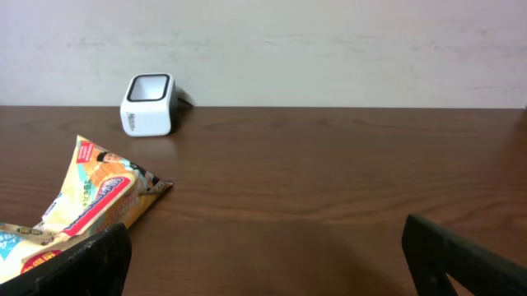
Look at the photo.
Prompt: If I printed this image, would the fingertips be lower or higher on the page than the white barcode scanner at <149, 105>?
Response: lower

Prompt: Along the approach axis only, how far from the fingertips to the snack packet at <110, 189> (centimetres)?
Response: 17.0 centimetres

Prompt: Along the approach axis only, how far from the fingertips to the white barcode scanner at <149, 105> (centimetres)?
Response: 38.0 centimetres

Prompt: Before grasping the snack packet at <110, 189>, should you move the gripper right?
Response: nope

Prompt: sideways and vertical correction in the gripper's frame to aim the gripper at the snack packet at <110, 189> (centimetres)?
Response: 16.4 centimetres left; 9.0 centimetres down

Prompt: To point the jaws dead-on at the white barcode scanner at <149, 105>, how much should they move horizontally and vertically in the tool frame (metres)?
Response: 0.198 metres left; 0.056 metres down

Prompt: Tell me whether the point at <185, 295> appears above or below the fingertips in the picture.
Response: below

